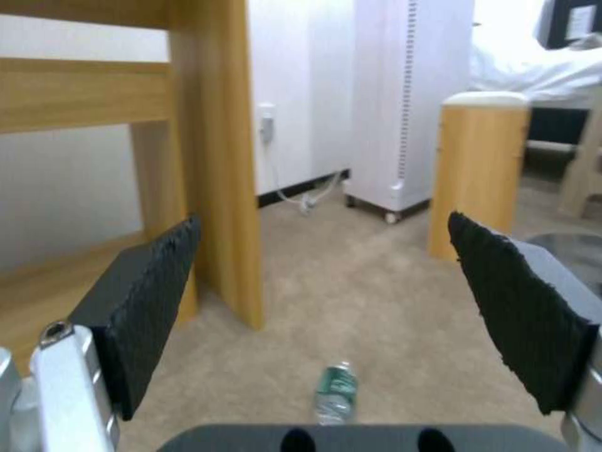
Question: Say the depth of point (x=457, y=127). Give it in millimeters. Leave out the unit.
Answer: 936

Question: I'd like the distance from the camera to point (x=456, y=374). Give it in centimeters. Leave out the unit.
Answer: 63.7

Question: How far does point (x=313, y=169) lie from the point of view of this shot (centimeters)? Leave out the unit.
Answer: 176.2

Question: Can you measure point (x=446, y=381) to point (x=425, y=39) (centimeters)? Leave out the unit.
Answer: 94.3

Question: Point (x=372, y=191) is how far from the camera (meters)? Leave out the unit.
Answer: 1.370

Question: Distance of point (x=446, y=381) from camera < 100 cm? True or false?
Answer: True

